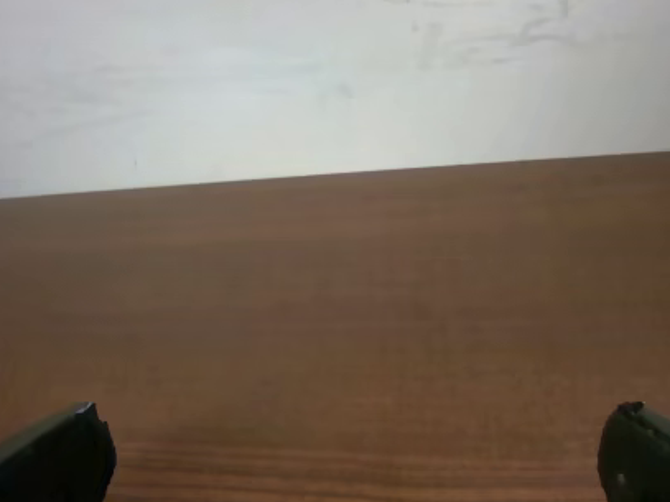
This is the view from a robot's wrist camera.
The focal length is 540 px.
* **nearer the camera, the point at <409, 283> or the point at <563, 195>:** the point at <409, 283>
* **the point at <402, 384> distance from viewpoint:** 33 cm
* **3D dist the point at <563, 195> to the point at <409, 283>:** 21 cm
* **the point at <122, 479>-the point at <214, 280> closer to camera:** the point at <122, 479>
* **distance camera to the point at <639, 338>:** 34 cm
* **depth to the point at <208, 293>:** 45 cm
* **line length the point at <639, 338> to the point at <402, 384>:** 16 cm
